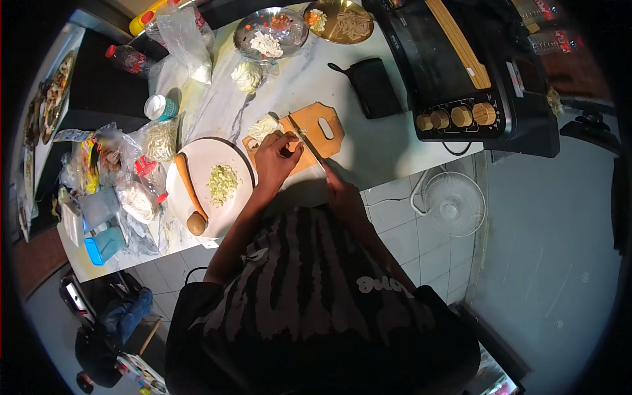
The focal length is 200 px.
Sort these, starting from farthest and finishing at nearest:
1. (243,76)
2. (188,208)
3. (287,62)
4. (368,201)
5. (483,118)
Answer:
(368,201), (188,208), (287,62), (243,76), (483,118)

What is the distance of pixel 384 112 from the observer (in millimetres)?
469

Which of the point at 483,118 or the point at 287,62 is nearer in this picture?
the point at 483,118

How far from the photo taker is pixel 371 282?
246mm

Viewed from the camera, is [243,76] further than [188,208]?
No

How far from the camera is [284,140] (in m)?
0.41

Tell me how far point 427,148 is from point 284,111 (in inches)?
16.33

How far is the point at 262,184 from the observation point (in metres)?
0.44

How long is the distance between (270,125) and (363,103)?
23.8 centimetres

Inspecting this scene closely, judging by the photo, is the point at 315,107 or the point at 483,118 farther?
the point at 315,107

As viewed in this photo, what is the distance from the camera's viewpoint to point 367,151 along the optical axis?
19.40 inches

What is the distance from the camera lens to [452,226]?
1.16 m

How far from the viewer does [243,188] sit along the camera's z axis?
0.47 meters

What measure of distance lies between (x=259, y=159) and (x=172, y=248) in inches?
16.16

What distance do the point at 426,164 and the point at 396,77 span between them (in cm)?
26.9

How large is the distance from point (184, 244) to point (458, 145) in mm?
915

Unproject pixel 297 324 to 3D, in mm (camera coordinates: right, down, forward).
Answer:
(-22, 126, 183)

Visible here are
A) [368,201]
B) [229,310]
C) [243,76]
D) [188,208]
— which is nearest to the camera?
[229,310]

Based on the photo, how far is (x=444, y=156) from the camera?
1.748 feet

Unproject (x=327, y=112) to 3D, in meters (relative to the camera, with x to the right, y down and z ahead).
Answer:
(0.022, -0.222, 0.458)

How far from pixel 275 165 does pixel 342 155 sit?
0.17 m

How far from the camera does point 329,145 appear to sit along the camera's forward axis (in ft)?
1.56

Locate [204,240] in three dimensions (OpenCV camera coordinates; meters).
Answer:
(-0.326, 0.106, 0.504)
